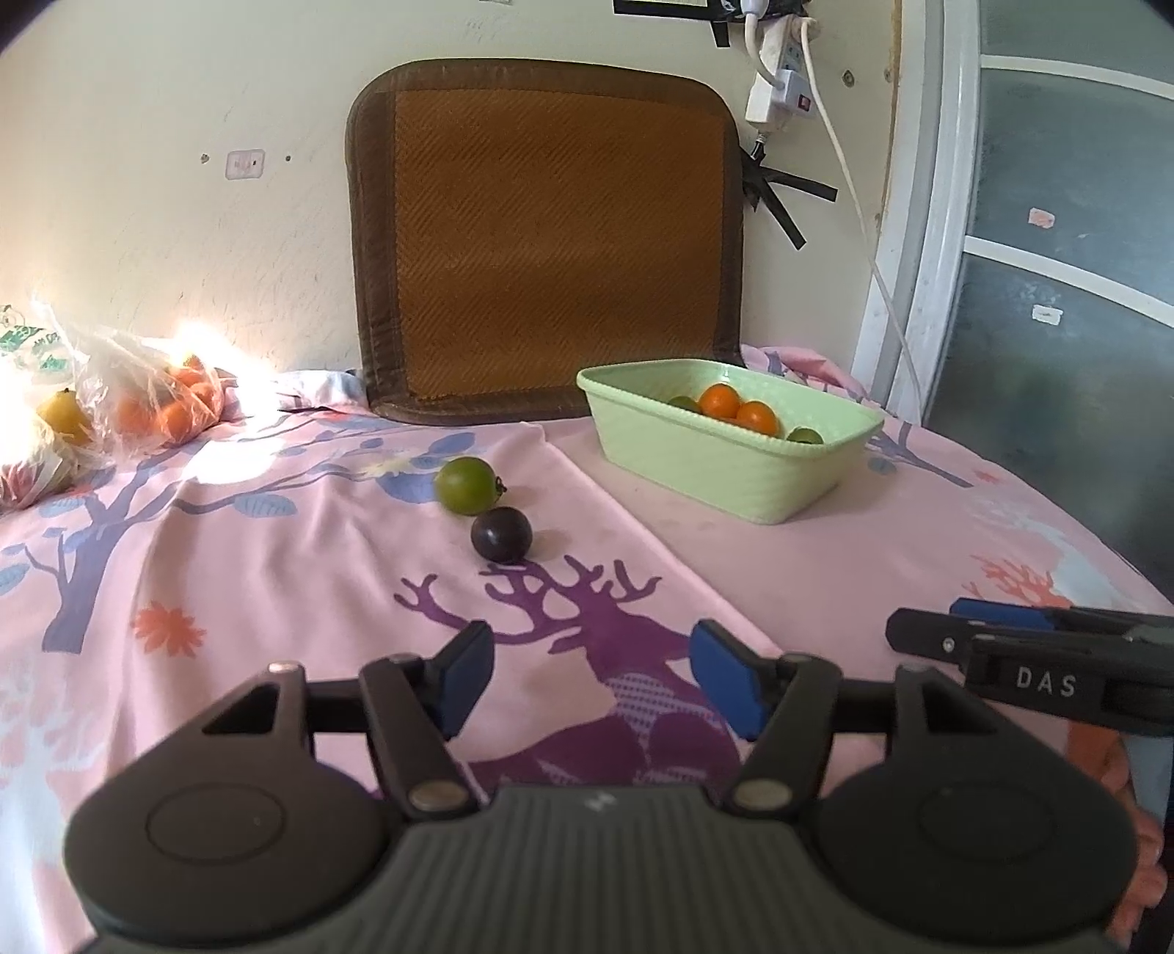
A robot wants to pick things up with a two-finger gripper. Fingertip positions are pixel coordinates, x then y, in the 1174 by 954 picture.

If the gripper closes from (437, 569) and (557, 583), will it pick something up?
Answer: No

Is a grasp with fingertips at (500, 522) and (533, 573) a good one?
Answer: Yes

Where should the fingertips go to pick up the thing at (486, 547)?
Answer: [[445, 543], [558, 552]]

